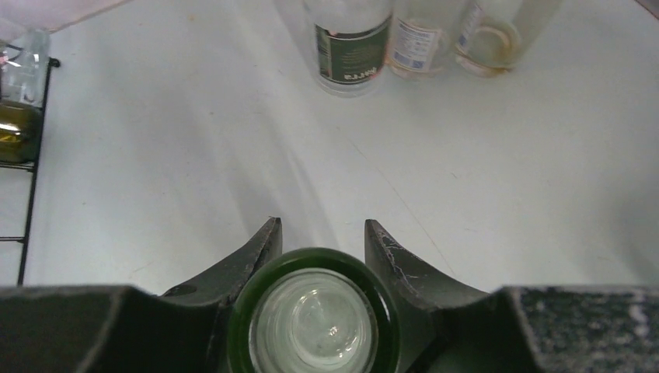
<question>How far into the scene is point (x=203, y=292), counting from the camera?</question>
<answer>73 mm</answer>
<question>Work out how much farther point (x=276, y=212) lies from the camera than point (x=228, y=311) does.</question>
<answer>312 mm</answer>
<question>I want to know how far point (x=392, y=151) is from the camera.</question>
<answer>396 mm</answer>
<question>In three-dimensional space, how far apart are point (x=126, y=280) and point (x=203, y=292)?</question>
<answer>354 mm</answer>
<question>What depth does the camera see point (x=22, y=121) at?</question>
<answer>365 mm</answer>
